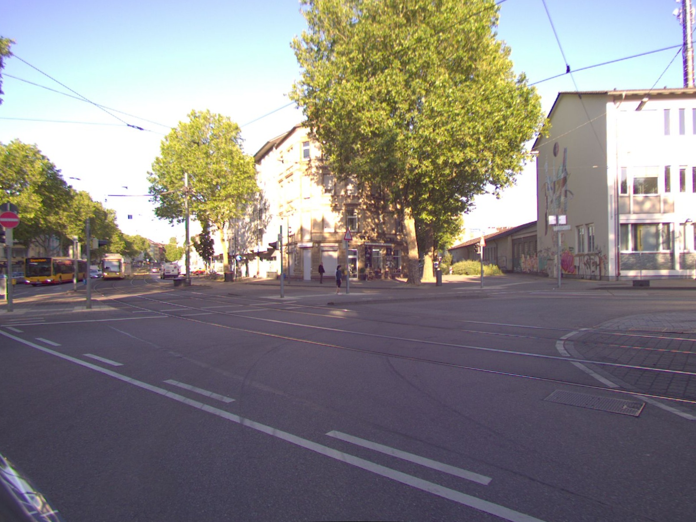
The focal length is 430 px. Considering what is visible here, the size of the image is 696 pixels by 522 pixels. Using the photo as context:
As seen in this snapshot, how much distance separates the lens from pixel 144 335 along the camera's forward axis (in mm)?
10076

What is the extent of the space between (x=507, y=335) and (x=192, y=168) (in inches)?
1682

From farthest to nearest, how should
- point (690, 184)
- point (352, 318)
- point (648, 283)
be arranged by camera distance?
point (690, 184) > point (648, 283) > point (352, 318)

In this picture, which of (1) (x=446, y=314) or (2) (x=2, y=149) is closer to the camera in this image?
(1) (x=446, y=314)

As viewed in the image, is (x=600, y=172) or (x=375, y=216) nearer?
(x=600, y=172)

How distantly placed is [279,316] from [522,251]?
4113cm

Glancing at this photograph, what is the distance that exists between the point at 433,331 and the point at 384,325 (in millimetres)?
1497

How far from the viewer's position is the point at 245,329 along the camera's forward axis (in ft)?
36.1

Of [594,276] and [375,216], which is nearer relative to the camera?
[594,276]

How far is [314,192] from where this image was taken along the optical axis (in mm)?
42042

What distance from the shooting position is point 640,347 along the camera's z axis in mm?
7489

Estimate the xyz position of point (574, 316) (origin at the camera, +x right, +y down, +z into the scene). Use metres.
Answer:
(6.45, 1.52, 12.20)

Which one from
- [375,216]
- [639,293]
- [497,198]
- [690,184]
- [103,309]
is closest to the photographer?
[103,309]

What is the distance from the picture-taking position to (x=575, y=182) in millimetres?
33445

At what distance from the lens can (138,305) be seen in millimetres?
19639

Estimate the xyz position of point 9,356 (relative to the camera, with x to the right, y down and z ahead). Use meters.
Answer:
(-5.76, 1.59, 7.54)

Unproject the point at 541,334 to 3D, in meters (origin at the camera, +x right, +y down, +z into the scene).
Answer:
(4.10, 1.52, 9.10)

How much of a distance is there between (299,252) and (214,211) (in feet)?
36.9

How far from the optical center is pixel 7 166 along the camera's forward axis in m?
48.6

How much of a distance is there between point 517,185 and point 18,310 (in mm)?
32251

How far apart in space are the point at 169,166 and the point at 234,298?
37.2 meters

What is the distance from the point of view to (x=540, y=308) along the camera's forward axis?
14389mm

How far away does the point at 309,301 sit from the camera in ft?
63.3
